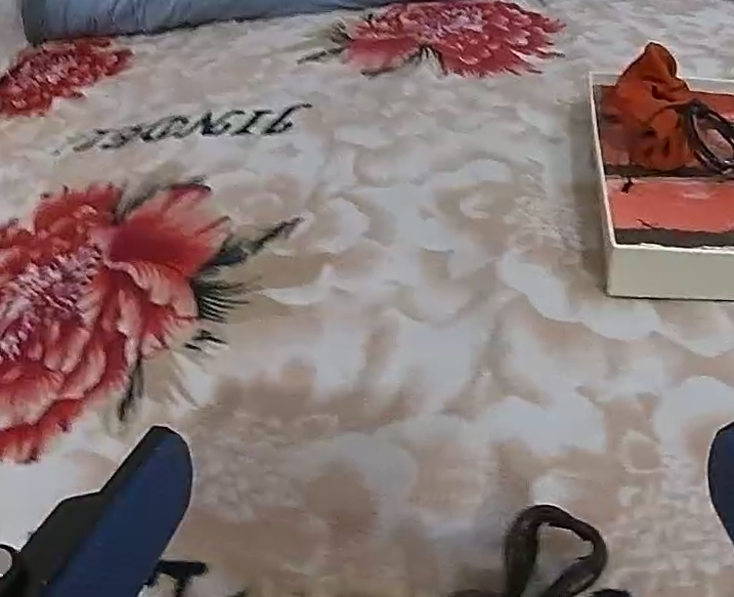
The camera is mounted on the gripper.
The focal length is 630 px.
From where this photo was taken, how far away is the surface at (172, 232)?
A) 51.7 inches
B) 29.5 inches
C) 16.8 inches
C
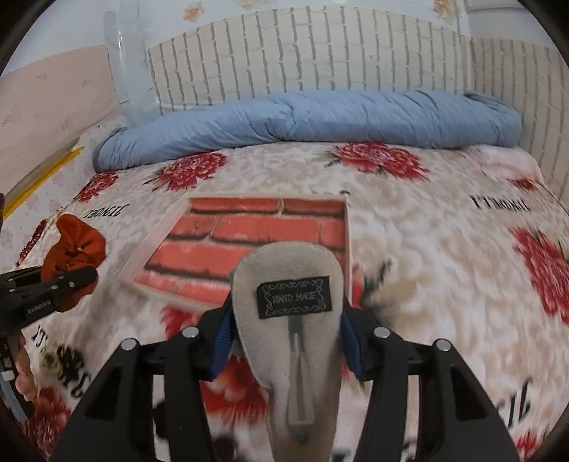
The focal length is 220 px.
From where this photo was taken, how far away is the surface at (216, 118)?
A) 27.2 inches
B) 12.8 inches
A
